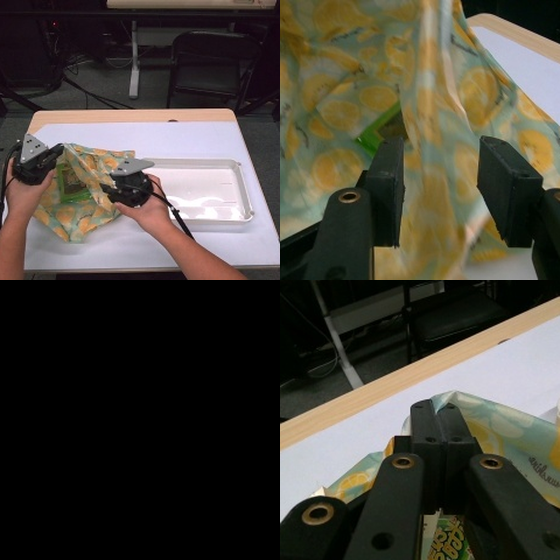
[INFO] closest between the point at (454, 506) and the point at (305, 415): The point at (454, 506)
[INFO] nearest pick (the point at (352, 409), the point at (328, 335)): The point at (352, 409)
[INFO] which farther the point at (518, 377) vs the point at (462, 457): The point at (518, 377)
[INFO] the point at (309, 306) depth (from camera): 166.0 cm
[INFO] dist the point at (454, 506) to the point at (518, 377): 36.4 cm
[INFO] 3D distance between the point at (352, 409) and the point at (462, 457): 39.1 cm
